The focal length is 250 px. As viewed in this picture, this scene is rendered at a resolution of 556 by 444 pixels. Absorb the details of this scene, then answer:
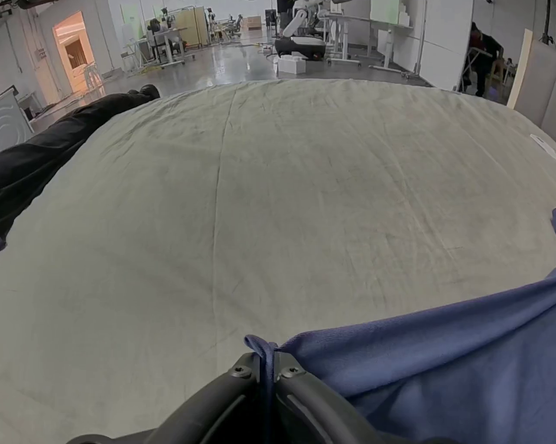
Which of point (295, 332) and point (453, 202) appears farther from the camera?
point (453, 202)

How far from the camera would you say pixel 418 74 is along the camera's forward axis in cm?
257.9

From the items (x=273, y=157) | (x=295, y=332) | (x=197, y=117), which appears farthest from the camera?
(x=197, y=117)

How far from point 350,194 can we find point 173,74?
425.0cm

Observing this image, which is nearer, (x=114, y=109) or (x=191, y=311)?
(x=191, y=311)

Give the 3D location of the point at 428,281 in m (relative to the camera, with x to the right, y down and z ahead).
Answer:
(0.134, 0.050, 0.190)

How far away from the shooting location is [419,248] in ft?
0.707

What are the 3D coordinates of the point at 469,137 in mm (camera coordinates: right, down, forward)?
(400, -187, 400)

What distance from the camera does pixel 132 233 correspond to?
0.244 meters

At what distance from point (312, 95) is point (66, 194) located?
0.538 meters

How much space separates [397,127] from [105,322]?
0.510 metres

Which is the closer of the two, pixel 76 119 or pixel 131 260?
pixel 131 260

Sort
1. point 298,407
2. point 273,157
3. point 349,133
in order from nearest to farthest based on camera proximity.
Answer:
point 298,407 < point 273,157 < point 349,133

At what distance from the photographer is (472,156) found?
0.348m

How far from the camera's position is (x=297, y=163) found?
1.040 feet

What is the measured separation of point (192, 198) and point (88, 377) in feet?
0.715

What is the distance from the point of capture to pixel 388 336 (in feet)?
0.423

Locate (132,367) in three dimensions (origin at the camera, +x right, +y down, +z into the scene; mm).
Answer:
(-111, 109, 145)

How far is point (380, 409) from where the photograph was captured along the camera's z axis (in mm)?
116

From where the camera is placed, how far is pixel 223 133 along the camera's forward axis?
1.310 ft

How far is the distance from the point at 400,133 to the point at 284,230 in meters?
0.307

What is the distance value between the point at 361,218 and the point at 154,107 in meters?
0.617

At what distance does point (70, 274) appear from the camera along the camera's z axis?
0.679ft
